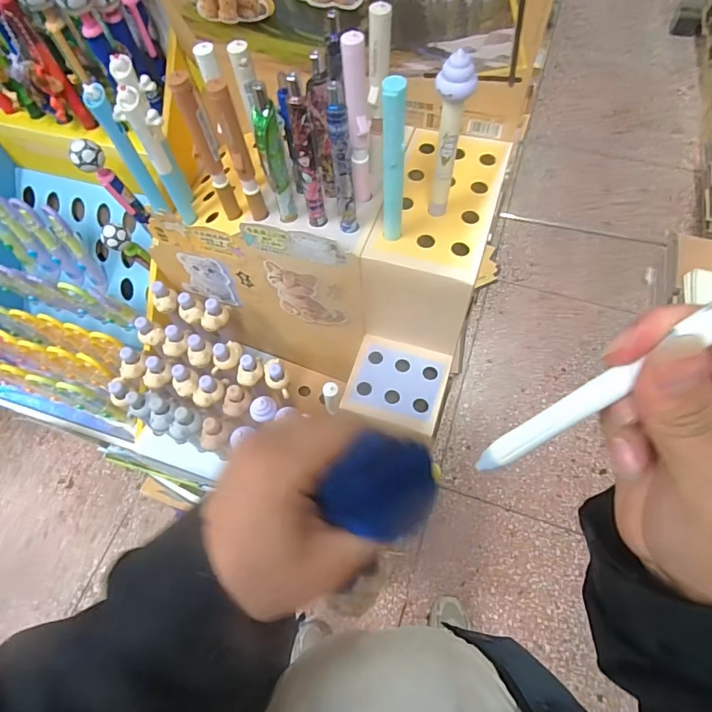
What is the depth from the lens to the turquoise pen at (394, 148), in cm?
23.7
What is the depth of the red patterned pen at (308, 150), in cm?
25.2
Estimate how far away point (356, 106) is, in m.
0.251
